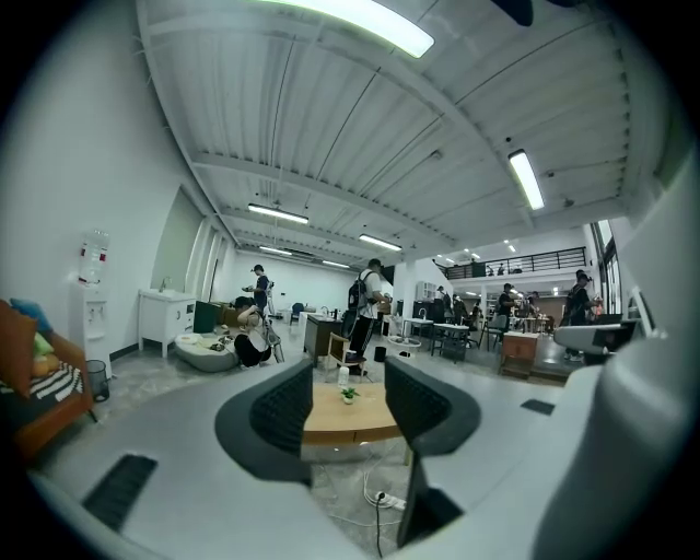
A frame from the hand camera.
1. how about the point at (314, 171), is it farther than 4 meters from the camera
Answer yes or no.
No.
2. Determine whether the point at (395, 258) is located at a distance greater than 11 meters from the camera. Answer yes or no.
No.
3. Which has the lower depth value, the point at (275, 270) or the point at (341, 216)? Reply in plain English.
In this photo, of the point at (275, 270) and the point at (341, 216), the one closer to the camera is the point at (341, 216).
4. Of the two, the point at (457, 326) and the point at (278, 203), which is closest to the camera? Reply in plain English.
Of the point at (457, 326) and the point at (278, 203), nearest the camera position is the point at (278, 203).
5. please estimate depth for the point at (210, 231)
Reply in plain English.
The estimated depth of the point at (210, 231) from the camera is 3.61 meters.
